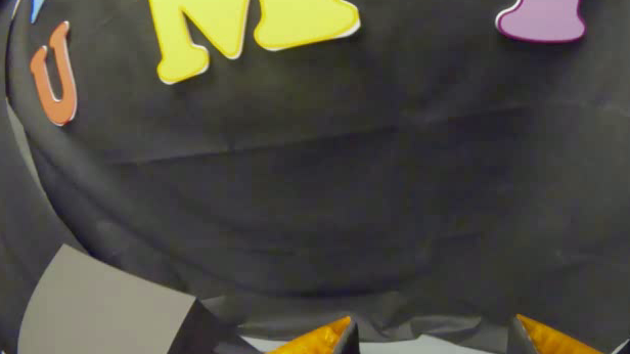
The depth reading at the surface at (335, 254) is 74.3 cm.
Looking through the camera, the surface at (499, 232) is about 56.9 cm away.
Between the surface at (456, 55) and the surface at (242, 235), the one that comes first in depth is the surface at (456, 55).
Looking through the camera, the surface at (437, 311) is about 83.4 cm away.
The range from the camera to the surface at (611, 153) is 34.4 cm.
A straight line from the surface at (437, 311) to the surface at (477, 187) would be 53.6 cm long.
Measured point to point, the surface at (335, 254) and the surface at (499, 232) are 36.9 cm apart.
